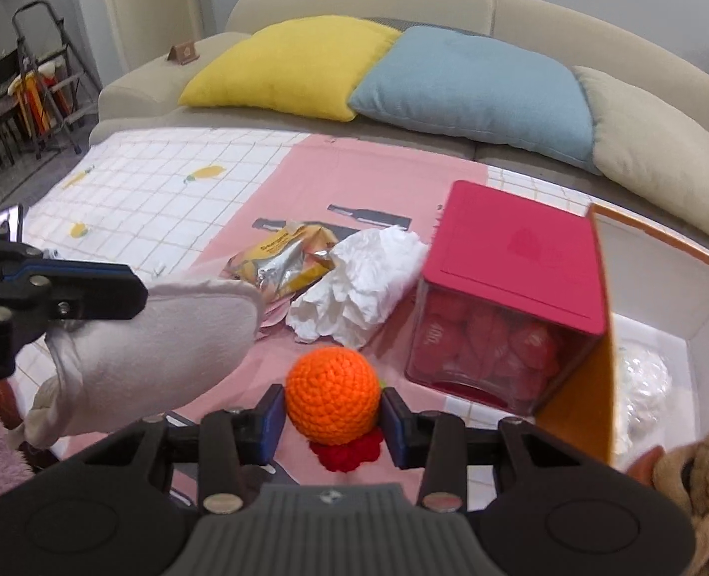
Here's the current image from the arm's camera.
Query: Checking: how far is pixel column 573, row 474 from my camera right now, in cm? Leave out the unit.
Result: 5.8
Query: Checking: how far is pixel column 392, row 382 from my camera right now, in cm? Leave out the unit.
Result: 29.2
Query: Checking: how far is pixel column 371, row 38 from my camera right now, in cm? Leave out the unit.
Result: 68.2
Query: Checking: how far is pixel column 211, row 472 from my camera right now, in cm? Leave out the unit.
Result: 6.2
Query: Checking: how far is pixel column 194, row 53 from my camera right now, in cm? Leave out the unit.
Result: 89.1
Query: Checking: how far is pixel column 196, row 149 from my camera right now, in cm? Leave out the unit.
Result: 57.9
Query: Q: distance between pixel column 211, row 472 and pixel column 194, row 53, in cm? Leave out the unit.
Result: 120.3
Query: need distance pixel column 196, row 149 to pixel column 600, row 547
(Unit: cm) Leave out the unit.
Result: 68.6
